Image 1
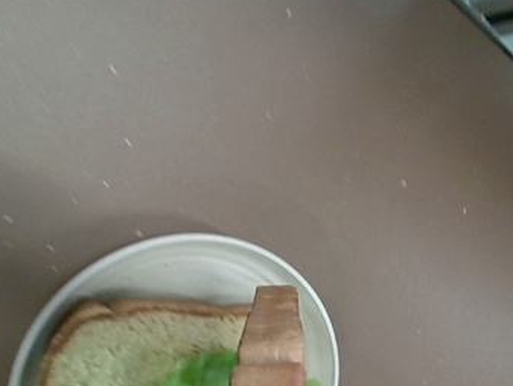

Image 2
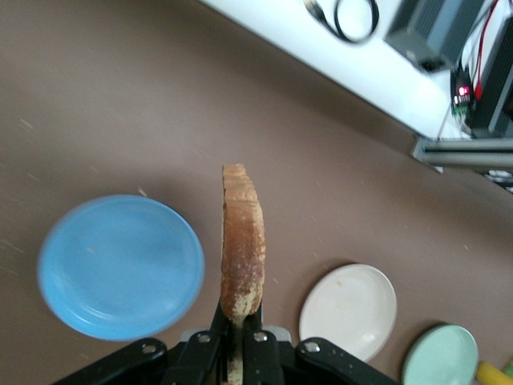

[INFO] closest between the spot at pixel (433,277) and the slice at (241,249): The slice at (241,249)
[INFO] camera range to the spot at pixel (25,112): 37 centimetres
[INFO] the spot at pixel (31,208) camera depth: 39 centimetres
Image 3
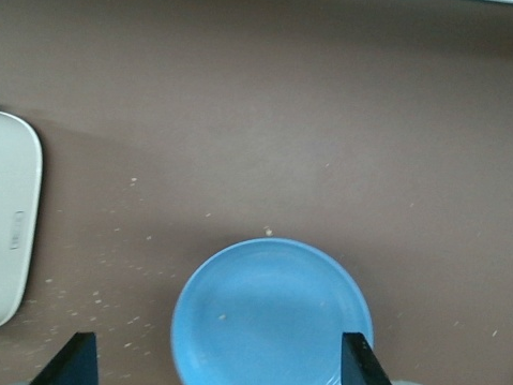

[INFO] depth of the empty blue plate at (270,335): 43 centimetres
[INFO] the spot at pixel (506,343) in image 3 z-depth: 43 centimetres
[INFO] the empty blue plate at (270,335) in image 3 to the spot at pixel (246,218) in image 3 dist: 12 centimetres
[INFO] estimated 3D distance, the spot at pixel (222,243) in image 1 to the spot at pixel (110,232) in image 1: 7 centimetres
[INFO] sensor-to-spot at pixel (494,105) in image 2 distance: 54 centimetres
